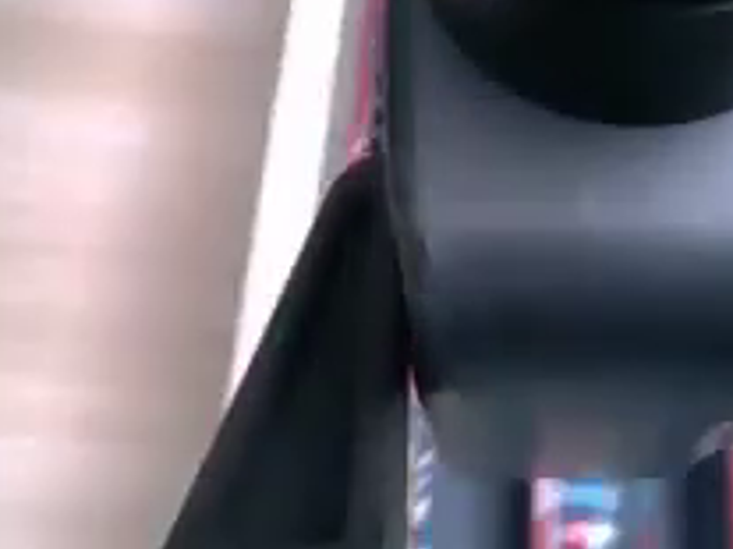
please estimate depth for the spot at pixel (221,274)
Use centimetres. A rough figure will do. Number only.
73
How much distance lies between the spot at pixel (30,267) and the spot at pixel (231,164), point to point (centimetres)? A rough figure will do. Number only.
14
Using depth, how far is the spot at pixel (221,274) from the spot at pixel (118,210) (centimetres)? A rough figure will do. Number only.
8
Please tell me the depth of the spot at pixel (72,260) as seen from the camera. Use centimetres. A rough figure will do. Number only.
73
How far off is the spot at pixel (30,267) from whoever took this picture (centimetres)? A rough figure will do. Number only.
73
What is the depth value of the spot at pixel (231,164) (centimetres)? A rough figure will do. Number only.
76
